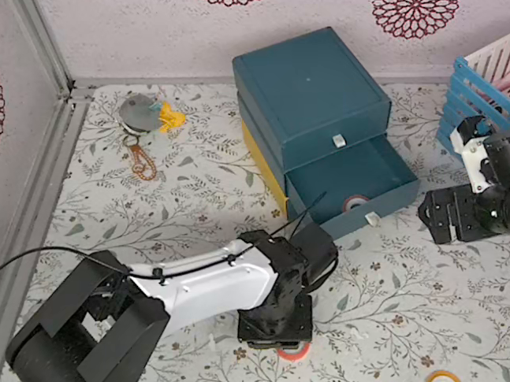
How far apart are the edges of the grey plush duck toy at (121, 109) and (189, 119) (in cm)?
13.3
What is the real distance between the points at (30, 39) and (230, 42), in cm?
39.0
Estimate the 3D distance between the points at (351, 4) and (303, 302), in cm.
59.8
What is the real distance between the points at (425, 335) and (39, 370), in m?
0.589
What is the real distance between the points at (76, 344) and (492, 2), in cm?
96.8
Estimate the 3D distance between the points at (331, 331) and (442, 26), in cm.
64.8
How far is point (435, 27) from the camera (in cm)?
120.5
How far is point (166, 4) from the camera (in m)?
1.137
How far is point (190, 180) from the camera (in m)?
1.086
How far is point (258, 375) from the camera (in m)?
0.860
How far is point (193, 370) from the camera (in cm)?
86.5
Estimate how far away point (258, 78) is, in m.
0.938
